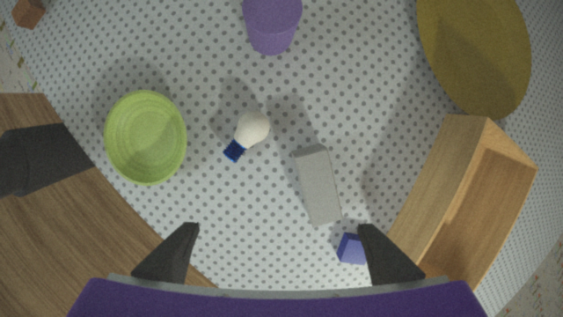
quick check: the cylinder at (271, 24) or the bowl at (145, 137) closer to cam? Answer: The cylinder.
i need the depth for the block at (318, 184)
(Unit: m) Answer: 0.232 m.
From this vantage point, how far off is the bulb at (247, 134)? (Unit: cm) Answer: 22.9 cm.
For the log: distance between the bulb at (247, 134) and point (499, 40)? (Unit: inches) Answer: 13.3 in.
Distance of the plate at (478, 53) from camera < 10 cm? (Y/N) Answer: N.
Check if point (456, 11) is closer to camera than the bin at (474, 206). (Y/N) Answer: Y.
